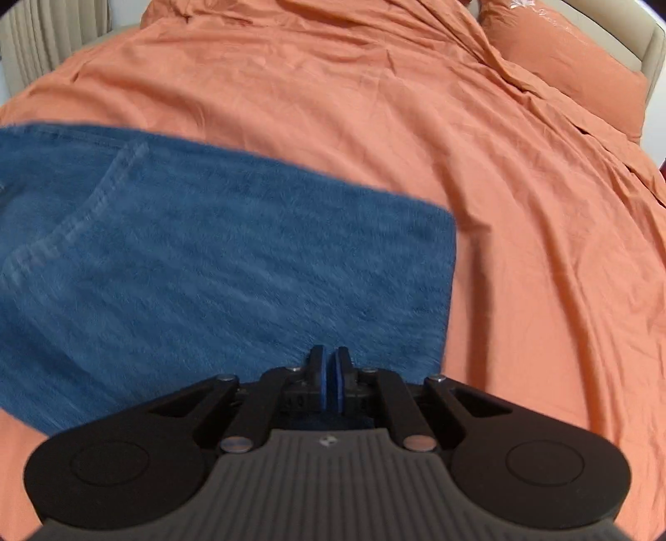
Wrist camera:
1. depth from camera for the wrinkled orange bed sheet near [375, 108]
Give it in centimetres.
31.6 cm
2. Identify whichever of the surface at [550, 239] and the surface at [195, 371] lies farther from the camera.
the surface at [550, 239]
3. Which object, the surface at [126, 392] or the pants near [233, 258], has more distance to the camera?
the pants near [233, 258]
